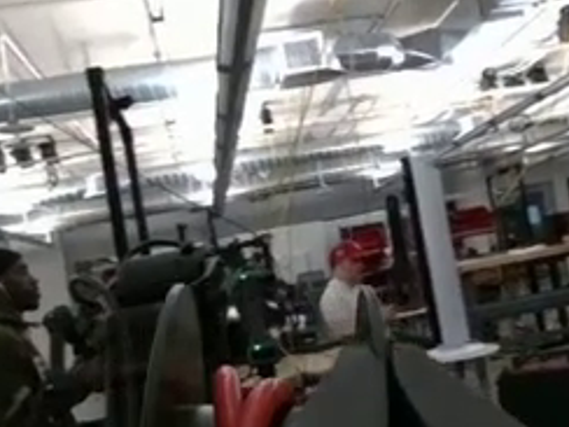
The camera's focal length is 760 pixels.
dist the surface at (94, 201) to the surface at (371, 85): 7.2 ft.
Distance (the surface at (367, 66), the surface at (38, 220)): 8.6 ft.
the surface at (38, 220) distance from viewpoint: 18.1 ft.
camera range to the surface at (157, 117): 17.5 ft.
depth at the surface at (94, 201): 18.1 ft.
